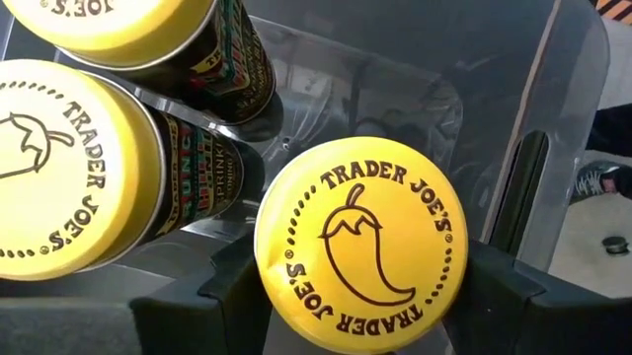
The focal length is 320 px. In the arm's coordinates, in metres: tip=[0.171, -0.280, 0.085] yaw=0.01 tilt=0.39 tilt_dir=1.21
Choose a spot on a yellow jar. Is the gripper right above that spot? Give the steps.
Yellow jar: pixel (360, 246)
Where the gripper would land: (348, 236)
Gap right in the picture: about -0.006 m, after correcting for the viewing angle (in raw pixels, the point is right of the landing spot)
Gap up in the picture: about 0.005 m, after correcting for the viewing angle (in raw pixels, the point is below the landing spot)
Picture right, in the arm's axes = (cos(yaw), sin(yaw)) = (cos(0.01), sin(0.01)) = (1.000, 0.010)
Picture up, in the arm's axes = (-sin(yaw), cos(yaw)) = (-0.010, 1.000)
Move = gap right * picture right + gap up * picture up = -0.006 * (1.000, 0.010) + 0.005 * (-0.010, 1.000) = (-0.006, 0.005) m
Goal = tip + move = (0.171, -0.280) + (-0.006, 0.005) = (0.165, -0.275) m
Distance to move = sqrt((-0.006)^2 + 0.005^2) = 0.008 m
Lined up (within 0.02 m)? 0.008 < 0.02, so yes
